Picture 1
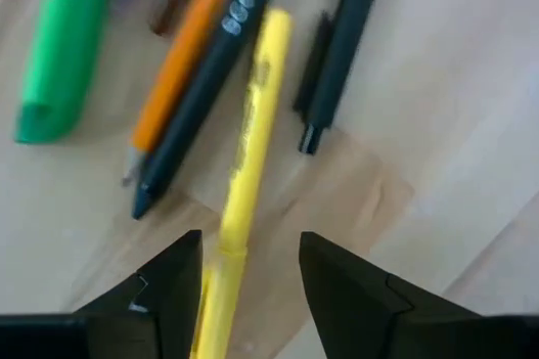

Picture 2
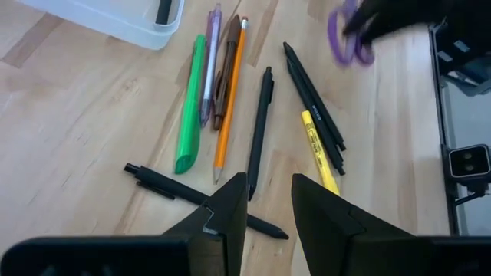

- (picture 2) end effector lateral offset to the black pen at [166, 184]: 7.9 centimetres to the left
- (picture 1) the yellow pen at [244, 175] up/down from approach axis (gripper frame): 2.3 centimetres up
